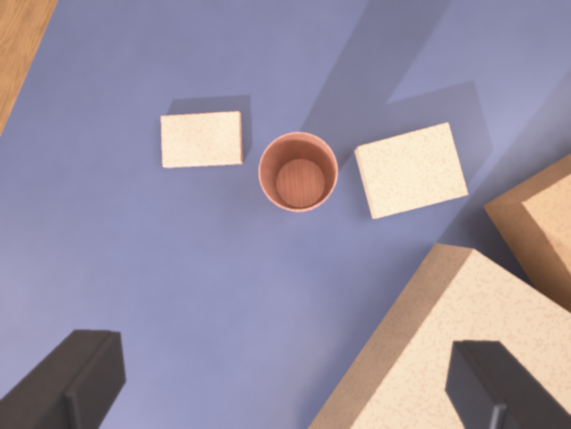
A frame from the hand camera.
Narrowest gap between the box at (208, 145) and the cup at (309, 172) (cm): 3.6
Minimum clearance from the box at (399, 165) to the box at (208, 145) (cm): 11.4
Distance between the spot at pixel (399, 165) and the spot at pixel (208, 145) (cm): 18.8
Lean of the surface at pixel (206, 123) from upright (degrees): 90
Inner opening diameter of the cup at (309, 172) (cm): 6.0
